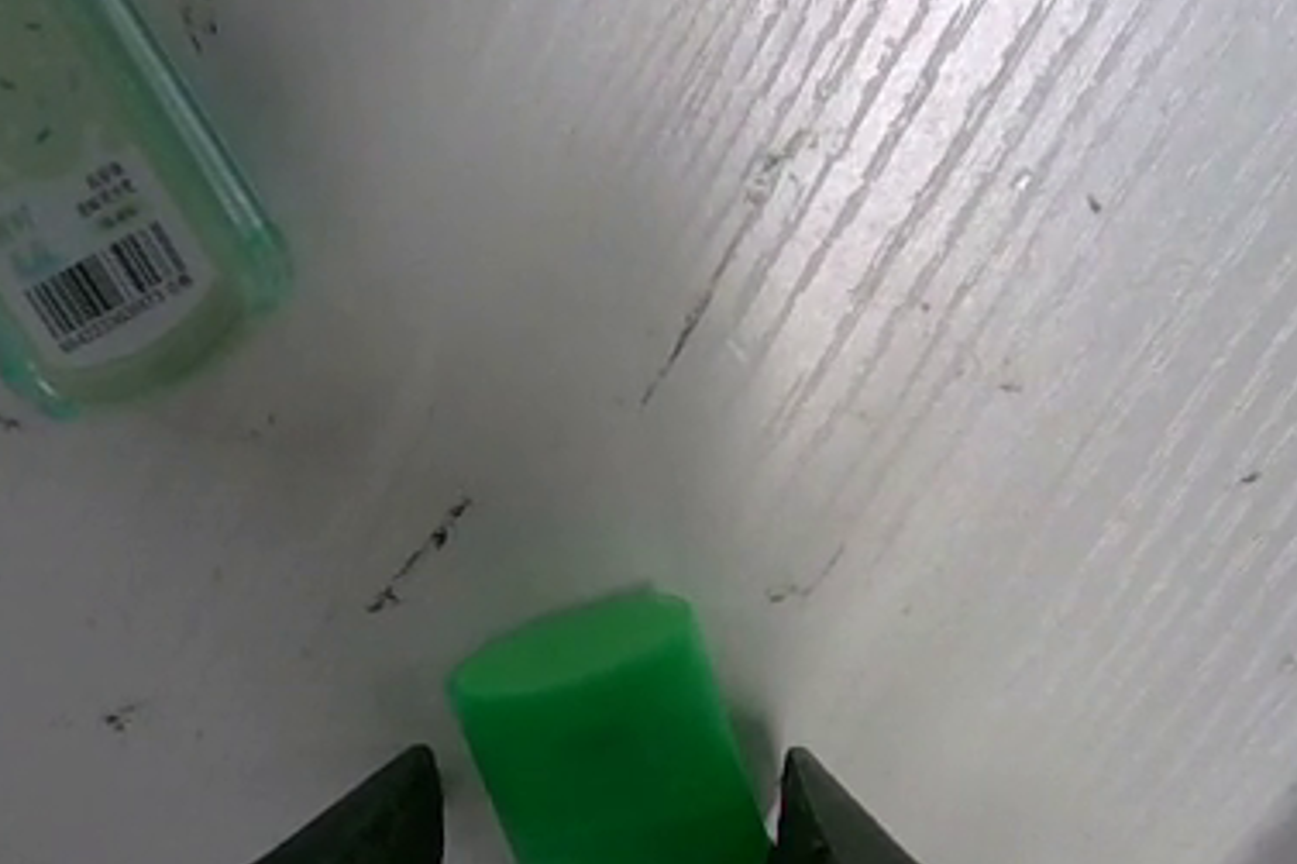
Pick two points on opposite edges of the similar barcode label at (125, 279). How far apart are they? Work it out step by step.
Real span ≈ 1.3 cm
Opposite edges: (42, 326), (177, 251)
Apparent span = √((177 - 42)² + (326 - 251)²) = 154 px
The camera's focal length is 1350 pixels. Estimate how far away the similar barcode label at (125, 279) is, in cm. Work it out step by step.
Depth = focal length × real span / apparent span = 1350 × 1.3 / 154 = 11.4 cm
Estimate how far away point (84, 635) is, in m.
0.139
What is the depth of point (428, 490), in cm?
13.6
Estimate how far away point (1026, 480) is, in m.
0.142
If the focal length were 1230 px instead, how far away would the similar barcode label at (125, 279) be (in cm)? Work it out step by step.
Depth = focal length × real span / apparent span = 1230 × 1.3 / 154 = 10.4 cm
